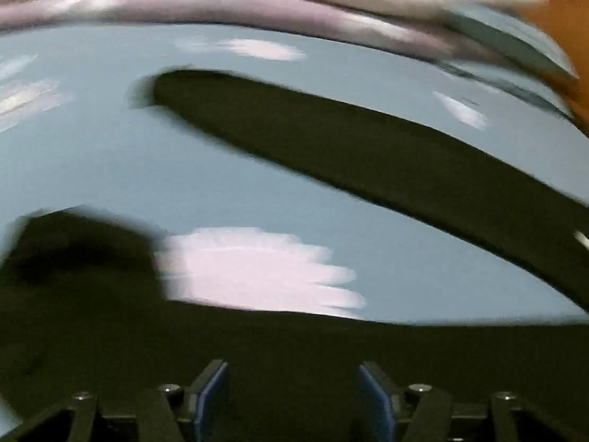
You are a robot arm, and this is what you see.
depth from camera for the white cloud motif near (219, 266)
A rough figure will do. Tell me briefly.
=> From where the picture was taken, the white cloud motif near (219, 266) is about 11in away.
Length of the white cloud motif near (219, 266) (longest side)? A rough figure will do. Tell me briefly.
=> Lengthwise, the white cloud motif near (219, 266) comes in at around 6in.
